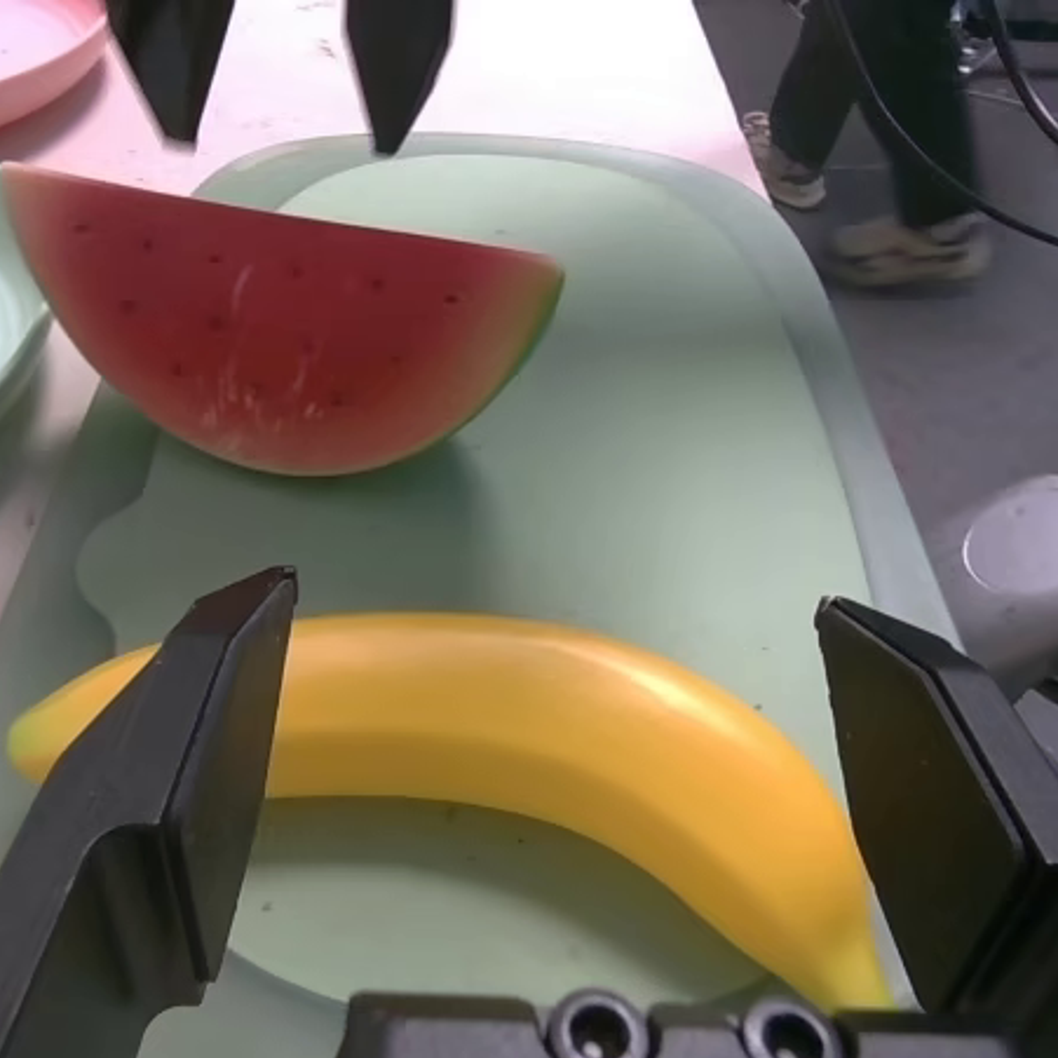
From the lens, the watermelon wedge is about 190 mm away.
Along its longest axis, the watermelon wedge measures 99 mm.
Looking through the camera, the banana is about 150 mm away.
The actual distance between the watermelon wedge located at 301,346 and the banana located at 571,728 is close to 97 mm.
